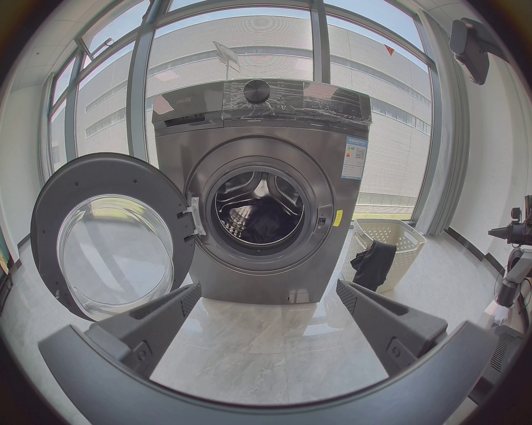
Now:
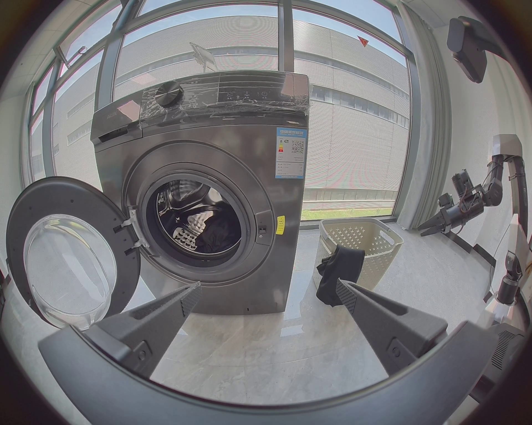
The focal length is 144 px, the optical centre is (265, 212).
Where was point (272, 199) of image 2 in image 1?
[335, 195]
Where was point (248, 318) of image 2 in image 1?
[286, 307]
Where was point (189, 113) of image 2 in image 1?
[276, 112]
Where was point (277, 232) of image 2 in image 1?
[334, 224]
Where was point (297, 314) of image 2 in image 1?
[330, 305]
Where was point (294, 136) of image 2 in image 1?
[359, 145]
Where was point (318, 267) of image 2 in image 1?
[352, 261]
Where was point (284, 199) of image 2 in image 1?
[344, 196]
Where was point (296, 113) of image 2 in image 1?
[362, 126]
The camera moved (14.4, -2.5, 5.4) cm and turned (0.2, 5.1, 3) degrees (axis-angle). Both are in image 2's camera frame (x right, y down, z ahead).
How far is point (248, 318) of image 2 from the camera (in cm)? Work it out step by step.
Match in image 1: (286, 307)
Lens distortion: too large to triangulate
Depth by eye ≈ 55.9 cm
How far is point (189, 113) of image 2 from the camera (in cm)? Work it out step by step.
Match in image 1: (276, 112)
Lens distortion: too large to triangulate
Depth by eye ≈ 23.6 cm
